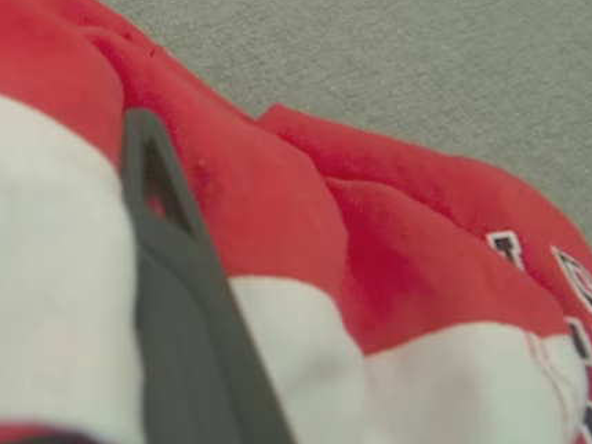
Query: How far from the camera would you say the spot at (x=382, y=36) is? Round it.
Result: It's 26 centimetres away.
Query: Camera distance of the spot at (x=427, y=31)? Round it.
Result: It's roughly 27 centimetres from the lens.
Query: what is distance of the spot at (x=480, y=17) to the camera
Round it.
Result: Depth: 29 centimetres.
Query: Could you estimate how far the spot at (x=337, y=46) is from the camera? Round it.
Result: Roughly 24 centimetres.
